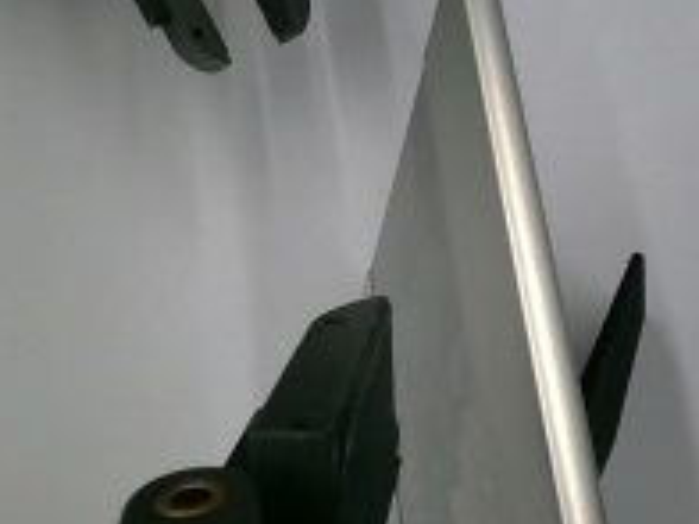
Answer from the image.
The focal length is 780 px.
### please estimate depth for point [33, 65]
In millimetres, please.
Approx. 330 mm.

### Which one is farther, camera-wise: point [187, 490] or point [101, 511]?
Point [101, 511].

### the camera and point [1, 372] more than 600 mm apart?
Nope.

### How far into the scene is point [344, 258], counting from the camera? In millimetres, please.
Approx. 279 mm.

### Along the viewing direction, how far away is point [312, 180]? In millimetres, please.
Approx. 293 mm.

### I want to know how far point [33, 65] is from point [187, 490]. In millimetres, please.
Approx. 296 mm.

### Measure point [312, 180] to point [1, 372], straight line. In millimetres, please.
Approx. 124 mm.

